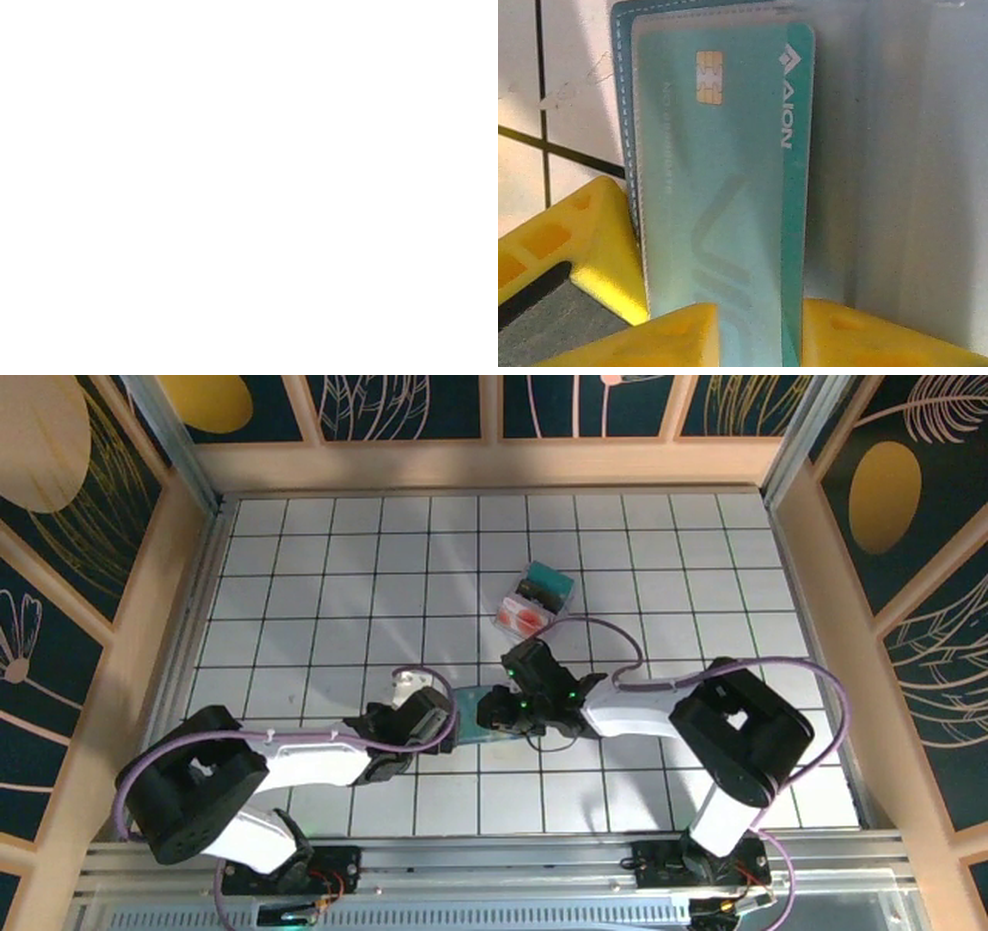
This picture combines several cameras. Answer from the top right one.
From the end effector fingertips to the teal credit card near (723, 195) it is 2.7 centimeters.
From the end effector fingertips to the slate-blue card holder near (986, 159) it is 5.2 centimeters.
